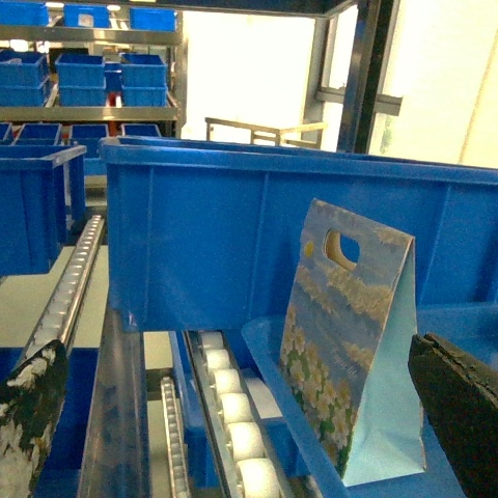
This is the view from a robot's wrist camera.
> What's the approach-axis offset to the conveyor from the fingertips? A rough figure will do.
Something like 0.14 meters.
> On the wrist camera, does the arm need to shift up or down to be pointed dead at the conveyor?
It has to go down to point at the conveyor.
